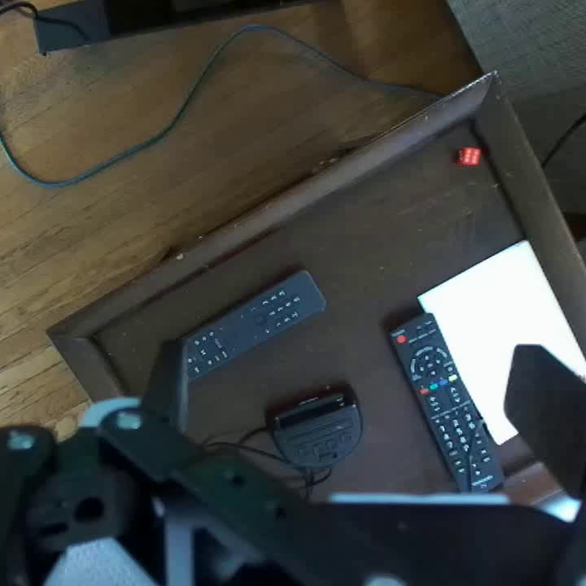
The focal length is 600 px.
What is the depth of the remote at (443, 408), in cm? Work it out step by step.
Actual size ~ 5.1 cm
Opposite edges: (425, 417), (469, 396)
Size in pixels = sqrt((469 - 425)**2 + (417 - 396)**2) = 49 px
Depth = focal length * actual size / size in pixels = 600 * 5.1 / 49 = 62.4 cm
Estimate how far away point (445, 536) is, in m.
0.088
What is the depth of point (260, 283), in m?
0.623
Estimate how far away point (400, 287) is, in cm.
62.6
